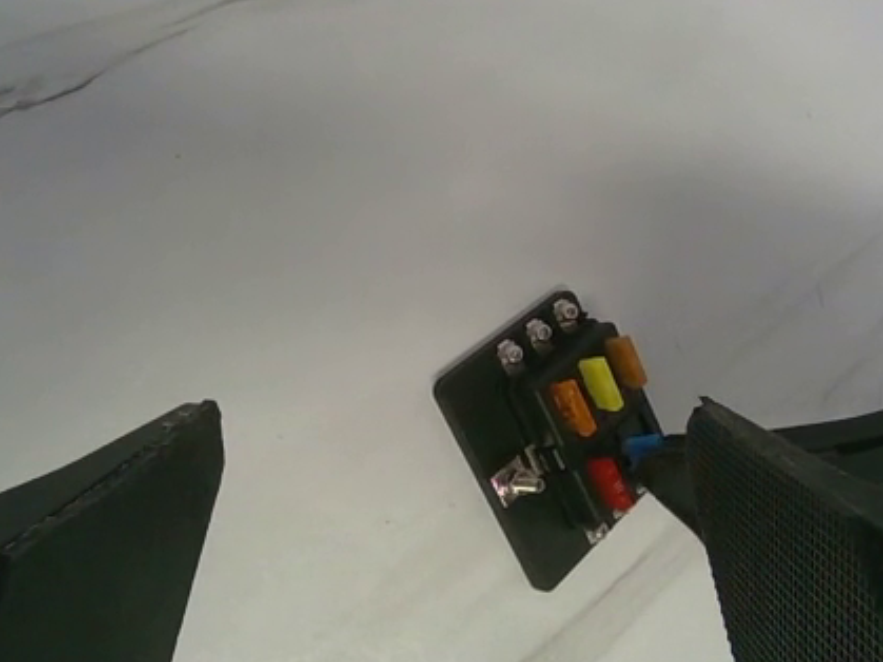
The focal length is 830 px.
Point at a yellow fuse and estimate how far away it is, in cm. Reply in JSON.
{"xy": [601, 382], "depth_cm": 27.6}
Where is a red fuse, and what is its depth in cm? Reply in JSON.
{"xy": [605, 477], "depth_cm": 27.5}
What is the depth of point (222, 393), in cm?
23.0
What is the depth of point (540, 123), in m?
0.308
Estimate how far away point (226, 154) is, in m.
0.237
